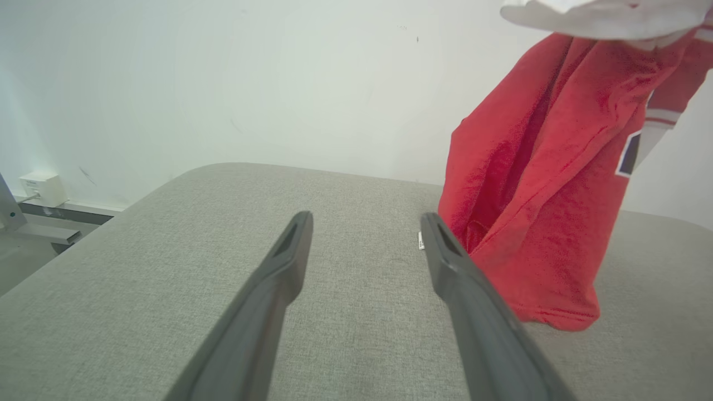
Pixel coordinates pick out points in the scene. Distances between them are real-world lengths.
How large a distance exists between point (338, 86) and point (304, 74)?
7.8 centimetres

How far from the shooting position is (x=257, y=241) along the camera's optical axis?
298mm

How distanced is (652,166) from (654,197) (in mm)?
100

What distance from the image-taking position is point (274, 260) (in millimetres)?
83

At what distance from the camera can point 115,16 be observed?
0.549m

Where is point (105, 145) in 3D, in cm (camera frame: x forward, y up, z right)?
(68.4, 17.9, -67.3)

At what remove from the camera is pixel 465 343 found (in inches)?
2.78

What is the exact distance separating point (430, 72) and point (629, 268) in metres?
0.488

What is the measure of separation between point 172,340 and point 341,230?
0.191 m

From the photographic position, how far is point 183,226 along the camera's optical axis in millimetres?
316

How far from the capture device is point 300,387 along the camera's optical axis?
185 mm

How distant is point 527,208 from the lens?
20.5 centimetres

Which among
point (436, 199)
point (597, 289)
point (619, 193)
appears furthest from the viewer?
point (436, 199)

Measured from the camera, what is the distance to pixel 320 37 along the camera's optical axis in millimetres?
555

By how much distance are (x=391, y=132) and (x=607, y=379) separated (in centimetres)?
55.5

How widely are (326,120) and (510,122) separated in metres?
0.478

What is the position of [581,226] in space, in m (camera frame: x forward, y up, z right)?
(0.216, -0.012, 0.185)

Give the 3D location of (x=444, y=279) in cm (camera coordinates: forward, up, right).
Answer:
(8.3, -2.1, 2.7)

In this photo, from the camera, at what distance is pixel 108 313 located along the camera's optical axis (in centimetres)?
21.4

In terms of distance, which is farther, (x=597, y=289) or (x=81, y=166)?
(x=81, y=166)

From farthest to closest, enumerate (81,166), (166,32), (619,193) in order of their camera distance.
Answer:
(81,166)
(166,32)
(619,193)

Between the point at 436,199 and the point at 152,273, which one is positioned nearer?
the point at 152,273

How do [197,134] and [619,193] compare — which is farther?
[197,134]
